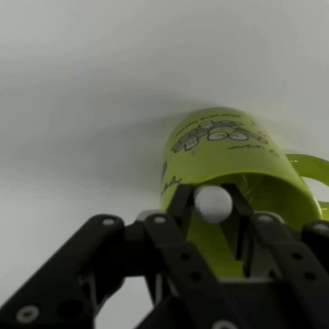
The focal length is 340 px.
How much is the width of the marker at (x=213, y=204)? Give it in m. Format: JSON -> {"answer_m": 0.016}
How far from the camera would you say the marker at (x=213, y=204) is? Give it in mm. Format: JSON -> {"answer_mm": 145}
